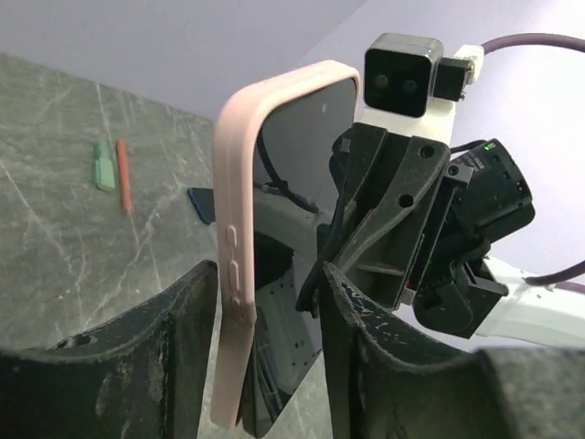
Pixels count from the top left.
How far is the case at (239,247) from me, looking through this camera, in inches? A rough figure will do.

5in

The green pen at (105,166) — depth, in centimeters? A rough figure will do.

52cm

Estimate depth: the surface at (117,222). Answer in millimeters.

497mm

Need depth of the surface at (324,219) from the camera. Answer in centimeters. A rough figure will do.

20cm

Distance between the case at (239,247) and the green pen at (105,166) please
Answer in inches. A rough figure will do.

19in

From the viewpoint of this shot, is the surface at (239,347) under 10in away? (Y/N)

Y

